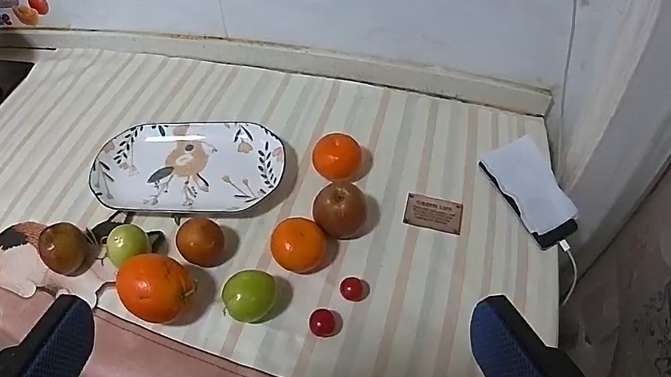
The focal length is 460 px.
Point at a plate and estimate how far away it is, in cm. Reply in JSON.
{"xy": [167, 168], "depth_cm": 62.7}
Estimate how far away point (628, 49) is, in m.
0.441
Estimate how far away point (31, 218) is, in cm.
59.4
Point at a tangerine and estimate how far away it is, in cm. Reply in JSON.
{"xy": [299, 241], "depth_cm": 49.2}
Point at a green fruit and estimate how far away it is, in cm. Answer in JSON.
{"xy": [249, 291], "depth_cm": 45.2}
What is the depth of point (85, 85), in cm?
79.1
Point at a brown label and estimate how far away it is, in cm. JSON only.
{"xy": [425, 212], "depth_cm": 55.6}
